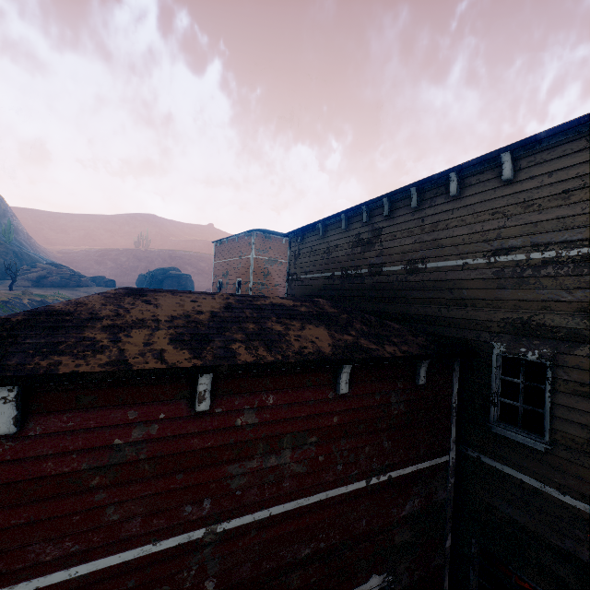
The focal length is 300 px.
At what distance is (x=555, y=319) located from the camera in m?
5.02

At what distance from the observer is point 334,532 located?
4613 millimetres

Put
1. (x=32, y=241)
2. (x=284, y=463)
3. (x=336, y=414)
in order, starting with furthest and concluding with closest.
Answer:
1. (x=32, y=241)
2. (x=336, y=414)
3. (x=284, y=463)

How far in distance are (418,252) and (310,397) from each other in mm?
5120

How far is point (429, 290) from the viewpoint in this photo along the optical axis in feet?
23.9

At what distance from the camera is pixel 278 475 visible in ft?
13.6

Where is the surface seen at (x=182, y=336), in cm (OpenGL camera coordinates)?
(-149, -54, -391)

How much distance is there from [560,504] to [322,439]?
413cm

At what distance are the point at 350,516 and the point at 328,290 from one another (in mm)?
7392

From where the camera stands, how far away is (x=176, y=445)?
3.52 metres

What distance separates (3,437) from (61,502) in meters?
0.89

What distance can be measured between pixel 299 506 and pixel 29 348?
13.1ft

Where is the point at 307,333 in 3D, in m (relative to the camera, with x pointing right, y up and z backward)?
(0.21, -0.63, -4.88)

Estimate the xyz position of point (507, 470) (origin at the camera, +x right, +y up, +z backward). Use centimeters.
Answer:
(398, -329, -552)

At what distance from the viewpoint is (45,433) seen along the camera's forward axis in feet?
9.65

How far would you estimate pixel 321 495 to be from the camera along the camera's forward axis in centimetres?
447

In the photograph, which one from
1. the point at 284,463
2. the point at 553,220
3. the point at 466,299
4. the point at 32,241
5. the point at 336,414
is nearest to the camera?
the point at 284,463

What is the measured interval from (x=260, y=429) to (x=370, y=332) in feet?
8.80

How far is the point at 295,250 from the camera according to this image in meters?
13.7

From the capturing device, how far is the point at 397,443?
17.1 ft

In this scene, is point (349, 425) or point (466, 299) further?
point (466, 299)

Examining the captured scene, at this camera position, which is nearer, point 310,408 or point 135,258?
point 310,408

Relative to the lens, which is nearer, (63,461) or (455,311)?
(63,461)
